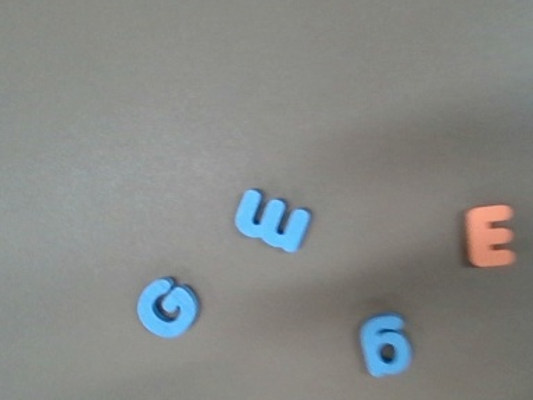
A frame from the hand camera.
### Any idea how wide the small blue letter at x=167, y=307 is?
Something like 3.2cm.

